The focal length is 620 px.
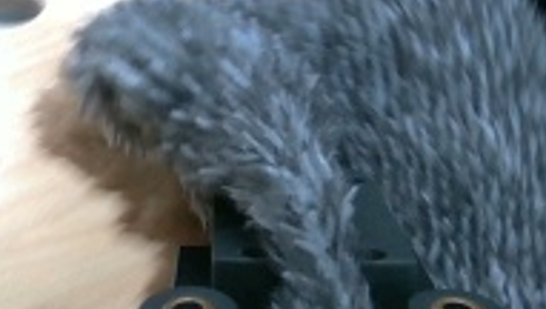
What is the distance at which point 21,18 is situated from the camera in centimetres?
39.1

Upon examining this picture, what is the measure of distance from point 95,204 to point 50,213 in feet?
0.07

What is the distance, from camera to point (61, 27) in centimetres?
39.0

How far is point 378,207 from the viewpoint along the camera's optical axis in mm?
106

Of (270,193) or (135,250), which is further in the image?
(135,250)

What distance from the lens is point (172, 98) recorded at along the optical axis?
0.10 metres

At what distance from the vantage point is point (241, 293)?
8.8 centimetres

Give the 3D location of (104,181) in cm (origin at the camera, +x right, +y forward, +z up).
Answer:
(-7.9, 28.9, -1.3)

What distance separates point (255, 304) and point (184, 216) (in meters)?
0.20

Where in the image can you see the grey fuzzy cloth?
(441, 127)

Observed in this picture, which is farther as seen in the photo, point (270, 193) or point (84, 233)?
point (84, 233)

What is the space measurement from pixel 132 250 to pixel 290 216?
0.18 metres

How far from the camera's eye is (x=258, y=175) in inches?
3.69

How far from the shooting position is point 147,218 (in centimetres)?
27.5

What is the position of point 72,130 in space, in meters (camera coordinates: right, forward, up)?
(-0.102, 0.316, 0.012)

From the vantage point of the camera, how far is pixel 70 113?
1.070 ft

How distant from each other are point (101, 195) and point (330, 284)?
0.22m
